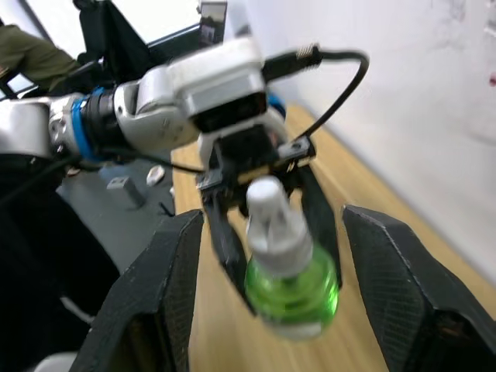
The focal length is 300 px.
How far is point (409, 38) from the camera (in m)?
0.297
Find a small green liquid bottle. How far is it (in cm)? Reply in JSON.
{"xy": [291, 288], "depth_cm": 13.0}
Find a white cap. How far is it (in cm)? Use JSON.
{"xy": [280, 239], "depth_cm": 11.8}
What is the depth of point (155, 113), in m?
0.232
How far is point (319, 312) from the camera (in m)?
0.132
